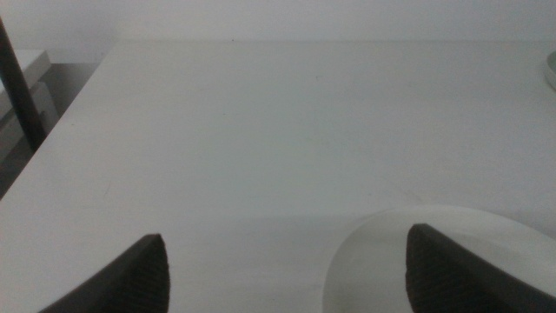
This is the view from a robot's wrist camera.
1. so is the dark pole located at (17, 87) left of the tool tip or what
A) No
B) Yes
B
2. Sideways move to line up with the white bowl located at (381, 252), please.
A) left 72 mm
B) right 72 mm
B
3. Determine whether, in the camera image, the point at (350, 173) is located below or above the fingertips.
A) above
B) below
A
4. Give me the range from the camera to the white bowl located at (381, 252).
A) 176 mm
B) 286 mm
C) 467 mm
B
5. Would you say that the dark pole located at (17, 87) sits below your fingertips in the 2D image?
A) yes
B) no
B
